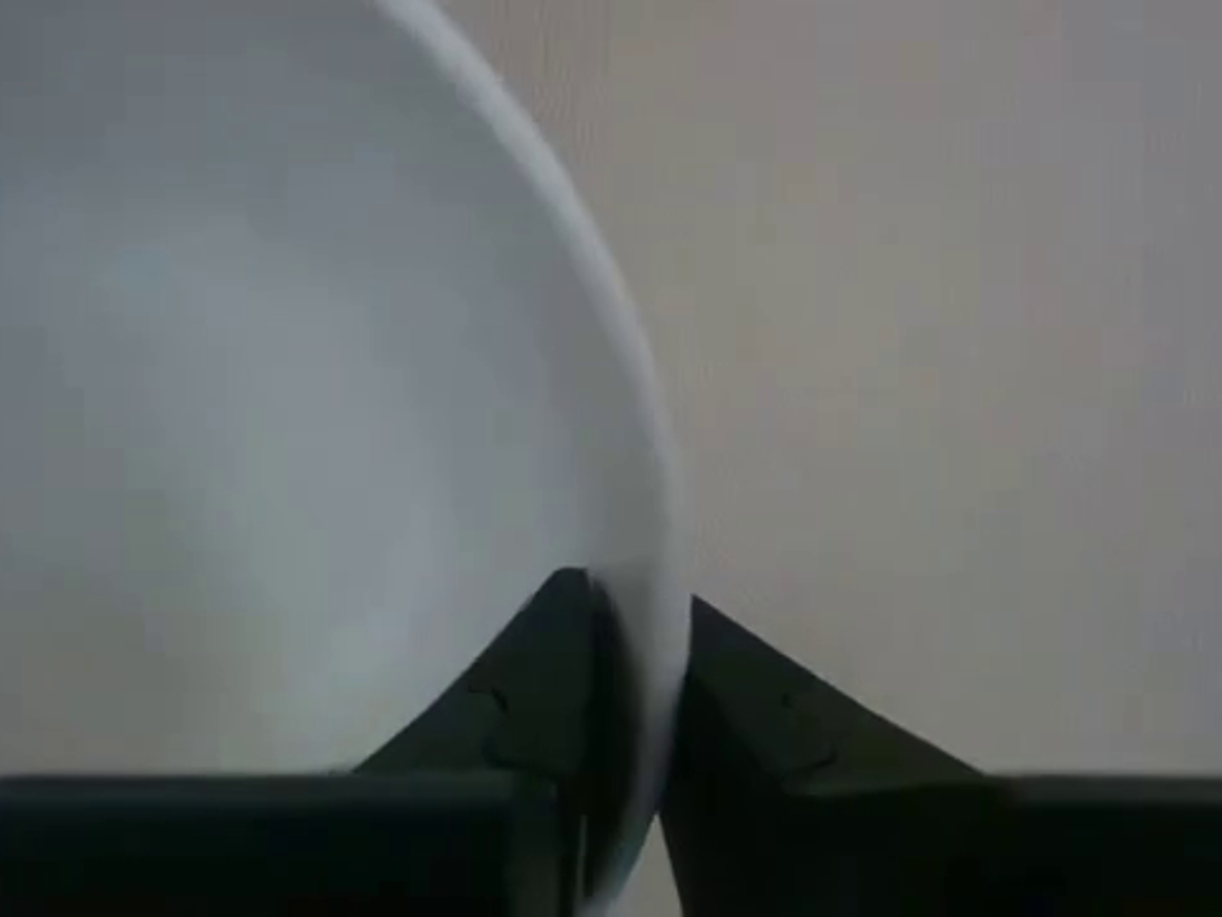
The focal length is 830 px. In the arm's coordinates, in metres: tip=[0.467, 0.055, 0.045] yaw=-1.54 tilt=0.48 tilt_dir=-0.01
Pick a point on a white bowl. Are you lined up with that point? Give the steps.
White bowl: pixel (189, 416)
Where the gripper would land: (583, 591)
Gap right in the picture: about -0.074 m
Gap up in the picture: about 0.032 m
Picture right, in the arm's axes = (cos(yaw), sin(yaw)) = (cos(-1.54), sin(-1.54)) = (0.031, -1.000)
Picture up, in the arm's axes = (-sin(yaw), cos(yaw)) = (1.000, 0.031)
Move = gap right * picture right + gap up * picture up = -0.074 * (0.031, -1.000) + 0.032 * (1.000, 0.031) = (0.030, 0.075) m
Goal = tip + move = (0.467, 0.055) + (0.030, 0.075) = (0.497, 0.130) m
Distance to move = sqrt(0.030^2 + 0.075^2) = 0.081 m
Lined up (within 0.02 m)? 0.081 >= 0.02, so no
